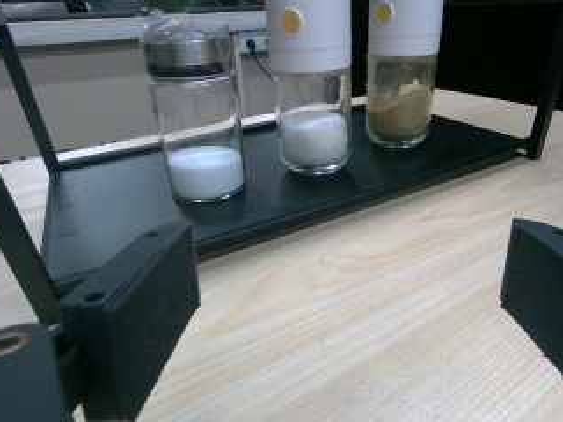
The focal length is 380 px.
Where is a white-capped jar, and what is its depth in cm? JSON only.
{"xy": [308, 23], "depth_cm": 24.4}
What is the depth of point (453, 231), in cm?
24.9
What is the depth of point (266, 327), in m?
0.18
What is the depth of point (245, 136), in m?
0.40
